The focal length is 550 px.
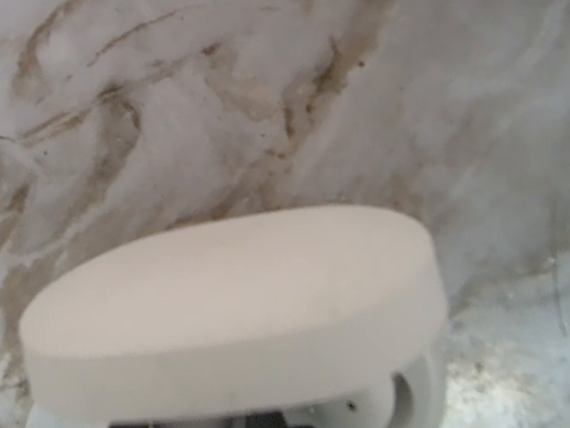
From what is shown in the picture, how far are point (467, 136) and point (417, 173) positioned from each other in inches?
0.43

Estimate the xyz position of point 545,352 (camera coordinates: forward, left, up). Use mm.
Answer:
(118, -47, -23)

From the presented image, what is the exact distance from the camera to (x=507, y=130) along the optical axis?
10.7 centimetres

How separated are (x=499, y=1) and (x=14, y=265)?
112 mm

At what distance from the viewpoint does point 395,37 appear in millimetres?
103

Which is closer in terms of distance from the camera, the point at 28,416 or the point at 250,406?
the point at 250,406

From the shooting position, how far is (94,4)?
10.3 centimetres

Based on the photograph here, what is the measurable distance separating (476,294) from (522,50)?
0.044m

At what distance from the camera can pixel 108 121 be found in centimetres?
11.0

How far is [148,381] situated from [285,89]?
0.061 metres

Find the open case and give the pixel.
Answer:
[232, 296]

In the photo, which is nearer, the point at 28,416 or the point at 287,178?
the point at 287,178

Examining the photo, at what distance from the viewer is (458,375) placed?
0.397 ft

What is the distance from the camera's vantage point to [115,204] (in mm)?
115

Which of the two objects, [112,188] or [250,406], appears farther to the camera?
[112,188]

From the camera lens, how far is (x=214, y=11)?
0.337 feet

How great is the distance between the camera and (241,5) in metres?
0.102

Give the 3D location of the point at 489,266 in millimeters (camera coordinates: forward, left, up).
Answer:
(114, -37, -8)
